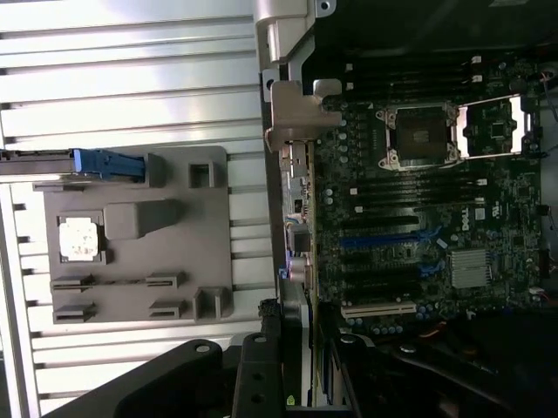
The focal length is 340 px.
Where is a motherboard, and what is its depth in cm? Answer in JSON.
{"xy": [427, 173], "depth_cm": 39.5}
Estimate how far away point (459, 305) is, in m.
0.410
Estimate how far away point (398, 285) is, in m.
0.405
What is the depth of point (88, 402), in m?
0.073
